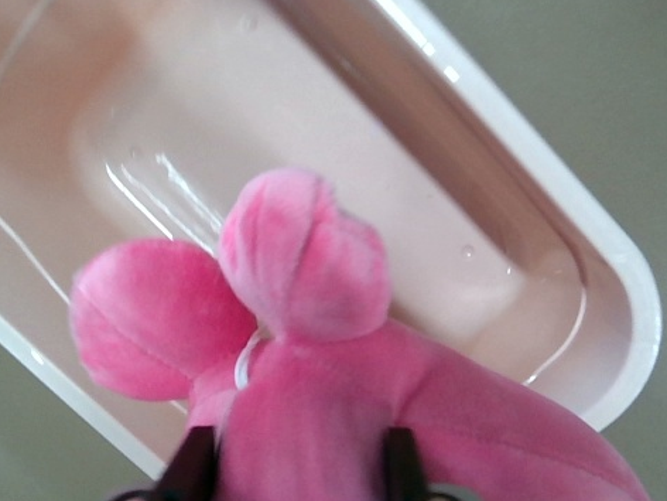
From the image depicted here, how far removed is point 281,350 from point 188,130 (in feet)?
0.79

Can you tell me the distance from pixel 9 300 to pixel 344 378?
0.797 feet

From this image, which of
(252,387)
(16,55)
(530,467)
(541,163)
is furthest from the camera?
(16,55)

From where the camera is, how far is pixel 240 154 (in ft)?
1.21

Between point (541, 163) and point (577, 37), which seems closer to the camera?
point (541, 163)

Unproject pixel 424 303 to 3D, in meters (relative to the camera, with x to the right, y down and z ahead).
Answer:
(0.063, 0.037, 0.379)

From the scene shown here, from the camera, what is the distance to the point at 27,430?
0.44m

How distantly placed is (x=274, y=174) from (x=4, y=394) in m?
0.38

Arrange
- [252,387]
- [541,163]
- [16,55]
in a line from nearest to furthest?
[252,387]
[541,163]
[16,55]

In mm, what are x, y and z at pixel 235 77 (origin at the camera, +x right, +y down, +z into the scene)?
(-63, -112, 356)

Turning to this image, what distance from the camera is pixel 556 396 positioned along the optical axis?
0.33 m

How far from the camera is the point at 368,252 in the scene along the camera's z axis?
0.17 metres

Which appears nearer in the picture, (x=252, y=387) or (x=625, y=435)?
(x=252, y=387)

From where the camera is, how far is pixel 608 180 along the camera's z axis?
352 millimetres

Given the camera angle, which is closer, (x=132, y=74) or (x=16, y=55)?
(x=16, y=55)

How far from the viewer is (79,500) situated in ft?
1.47

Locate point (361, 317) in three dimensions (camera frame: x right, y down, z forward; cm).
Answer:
(0.9, 2.1, 16.9)

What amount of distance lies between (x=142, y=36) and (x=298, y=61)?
0.337ft

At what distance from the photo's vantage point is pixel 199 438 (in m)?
0.15

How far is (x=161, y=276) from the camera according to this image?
0.18 metres

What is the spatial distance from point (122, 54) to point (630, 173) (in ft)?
1.11

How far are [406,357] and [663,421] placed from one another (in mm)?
325

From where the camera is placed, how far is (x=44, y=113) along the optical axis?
0.36 metres
